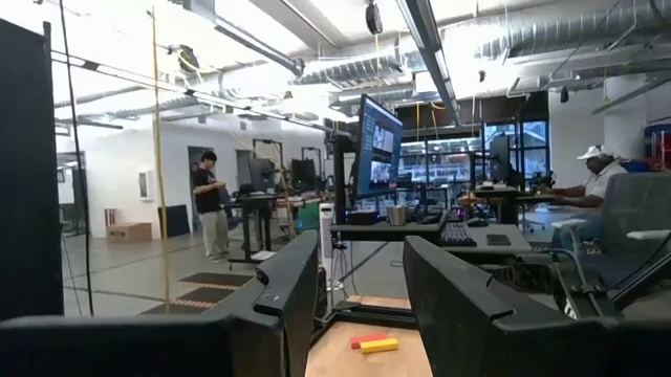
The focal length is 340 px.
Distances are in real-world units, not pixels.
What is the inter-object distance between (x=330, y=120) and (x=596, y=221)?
4227 millimetres

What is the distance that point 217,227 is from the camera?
4642 mm

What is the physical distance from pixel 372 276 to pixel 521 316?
3.654m

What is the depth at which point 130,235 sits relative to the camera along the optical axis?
5792 millimetres

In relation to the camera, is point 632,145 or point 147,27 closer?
point 147,27

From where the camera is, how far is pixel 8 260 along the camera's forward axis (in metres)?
1.118

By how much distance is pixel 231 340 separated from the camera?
0.121 feet

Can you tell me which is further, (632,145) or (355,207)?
(632,145)

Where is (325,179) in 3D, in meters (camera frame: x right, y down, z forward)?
(-0.215, -0.207, 5.740)

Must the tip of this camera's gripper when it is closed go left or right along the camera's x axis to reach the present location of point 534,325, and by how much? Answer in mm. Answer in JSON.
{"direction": "right", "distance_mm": 21}

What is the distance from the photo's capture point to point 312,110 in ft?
18.678

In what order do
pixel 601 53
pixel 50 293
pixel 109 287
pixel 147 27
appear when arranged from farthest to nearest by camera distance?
pixel 601 53 > pixel 109 287 > pixel 147 27 > pixel 50 293

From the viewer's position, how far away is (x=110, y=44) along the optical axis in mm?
3783

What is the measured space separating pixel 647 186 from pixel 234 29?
3.770m

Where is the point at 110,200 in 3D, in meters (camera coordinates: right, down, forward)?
(-3.875, 0.148, 5.728)

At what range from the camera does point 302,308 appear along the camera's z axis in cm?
7.6

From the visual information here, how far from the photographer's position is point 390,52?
4.249m

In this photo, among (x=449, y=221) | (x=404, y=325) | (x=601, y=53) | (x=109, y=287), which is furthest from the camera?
(x=601, y=53)

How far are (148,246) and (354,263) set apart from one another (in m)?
3.717

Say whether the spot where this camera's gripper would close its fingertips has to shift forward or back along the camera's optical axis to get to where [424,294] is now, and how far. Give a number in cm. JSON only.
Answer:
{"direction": "back", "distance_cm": 2.1}

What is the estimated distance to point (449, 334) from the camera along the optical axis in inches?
2.95

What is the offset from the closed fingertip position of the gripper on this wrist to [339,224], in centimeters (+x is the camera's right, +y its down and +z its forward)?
(-0.6, 12.7, 140.4)

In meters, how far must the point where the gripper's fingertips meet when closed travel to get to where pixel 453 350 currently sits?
0.042

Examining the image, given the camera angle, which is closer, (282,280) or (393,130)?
(282,280)

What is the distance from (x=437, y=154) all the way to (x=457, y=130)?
51.0cm

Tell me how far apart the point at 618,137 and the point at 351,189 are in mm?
5415

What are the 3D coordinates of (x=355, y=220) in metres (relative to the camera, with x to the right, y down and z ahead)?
(0.077, 0.124, 1.481)
